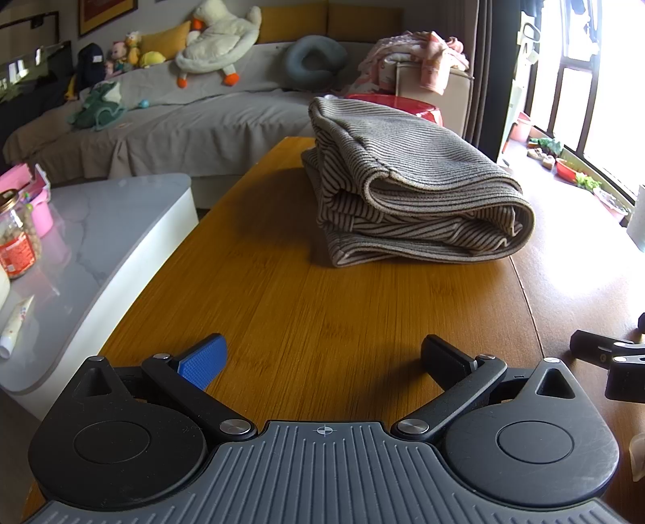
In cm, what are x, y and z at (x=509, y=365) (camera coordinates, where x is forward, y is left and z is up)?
(14.2, -10.6, -5.6)

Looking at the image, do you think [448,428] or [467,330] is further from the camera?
[467,330]

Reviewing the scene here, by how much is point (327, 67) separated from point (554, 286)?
4.493ft

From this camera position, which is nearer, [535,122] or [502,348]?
[502,348]

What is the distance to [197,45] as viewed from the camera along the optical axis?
1.20m

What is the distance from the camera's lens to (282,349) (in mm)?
156

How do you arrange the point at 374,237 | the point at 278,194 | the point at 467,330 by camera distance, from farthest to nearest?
the point at 278,194
the point at 374,237
the point at 467,330

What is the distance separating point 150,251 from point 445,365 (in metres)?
0.51

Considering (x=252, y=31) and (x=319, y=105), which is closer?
(x=319, y=105)

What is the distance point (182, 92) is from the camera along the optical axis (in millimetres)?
1355

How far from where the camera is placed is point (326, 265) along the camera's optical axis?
8.16 inches

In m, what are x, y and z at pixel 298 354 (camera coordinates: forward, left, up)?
(0.153, 0.013, -0.046)

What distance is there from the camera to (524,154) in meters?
2.31

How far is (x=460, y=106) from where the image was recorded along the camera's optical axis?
755 mm

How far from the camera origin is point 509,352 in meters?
0.15

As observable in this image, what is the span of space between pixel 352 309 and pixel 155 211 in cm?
48.9

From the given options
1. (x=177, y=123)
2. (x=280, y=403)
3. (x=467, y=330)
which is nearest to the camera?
(x=280, y=403)

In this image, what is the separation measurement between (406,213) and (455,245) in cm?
5.9

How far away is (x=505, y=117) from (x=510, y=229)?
143.8cm

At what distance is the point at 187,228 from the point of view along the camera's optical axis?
60.3 cm

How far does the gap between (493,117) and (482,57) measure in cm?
45.1

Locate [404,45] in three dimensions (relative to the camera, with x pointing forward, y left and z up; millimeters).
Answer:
(716, -245, 675)

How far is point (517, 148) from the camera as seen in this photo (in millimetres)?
2413
